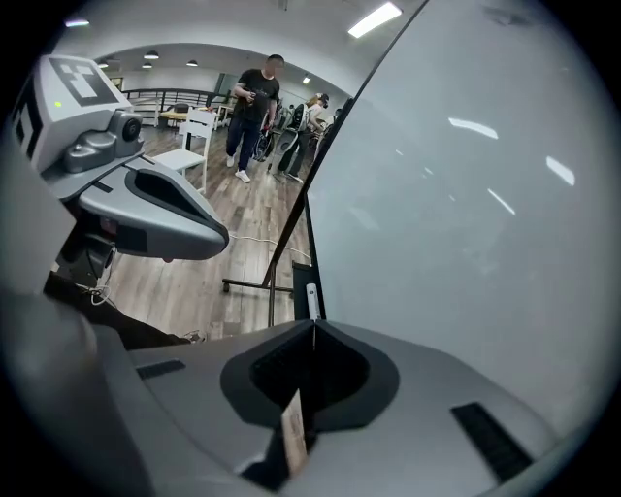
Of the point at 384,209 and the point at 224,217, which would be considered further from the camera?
the point at 224,217

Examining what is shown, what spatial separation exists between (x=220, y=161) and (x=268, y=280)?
2.321 metres

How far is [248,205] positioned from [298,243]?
2.490ft

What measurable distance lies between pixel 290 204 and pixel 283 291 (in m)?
1.322

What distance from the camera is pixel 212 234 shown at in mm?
93

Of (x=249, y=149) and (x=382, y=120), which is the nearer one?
(x=382, y=120)

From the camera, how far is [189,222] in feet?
0.265

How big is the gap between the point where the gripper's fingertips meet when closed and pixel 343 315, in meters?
0.075

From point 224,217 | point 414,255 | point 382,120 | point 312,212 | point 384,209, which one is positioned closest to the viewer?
point 414,255

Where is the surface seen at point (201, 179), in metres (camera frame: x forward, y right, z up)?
(1.504, -1.461, 0.878)

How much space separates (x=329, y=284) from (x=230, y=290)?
98.6 cm

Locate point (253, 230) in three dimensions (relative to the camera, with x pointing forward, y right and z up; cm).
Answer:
(140.1, -61.5, 16.8)

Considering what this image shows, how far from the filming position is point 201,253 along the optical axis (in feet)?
0.298

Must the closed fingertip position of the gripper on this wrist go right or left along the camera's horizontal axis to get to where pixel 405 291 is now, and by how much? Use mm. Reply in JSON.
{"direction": "right", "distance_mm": 79}

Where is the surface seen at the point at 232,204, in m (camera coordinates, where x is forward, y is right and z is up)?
(1.495, -0.934, 0.487)

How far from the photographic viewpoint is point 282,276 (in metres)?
1.226

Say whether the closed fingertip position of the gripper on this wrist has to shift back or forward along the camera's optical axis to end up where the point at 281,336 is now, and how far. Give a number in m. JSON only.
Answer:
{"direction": "back", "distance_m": 0.028}

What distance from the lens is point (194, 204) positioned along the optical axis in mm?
98

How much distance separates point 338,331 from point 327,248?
0.163 meters

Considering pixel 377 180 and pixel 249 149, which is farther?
pixel 249 149

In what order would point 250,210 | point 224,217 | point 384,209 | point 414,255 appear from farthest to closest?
1. point 250,210
2. point 224,217
3. point 384,209
4. point 414,255

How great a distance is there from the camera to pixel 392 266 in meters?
0.121

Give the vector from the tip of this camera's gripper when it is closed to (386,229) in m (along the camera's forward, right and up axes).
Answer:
(0.031, 0.079, 0.071)

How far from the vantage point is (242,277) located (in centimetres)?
104.4

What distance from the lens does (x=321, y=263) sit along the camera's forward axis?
251mm

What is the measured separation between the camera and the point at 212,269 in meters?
0.954

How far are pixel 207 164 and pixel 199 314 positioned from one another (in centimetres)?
219.8
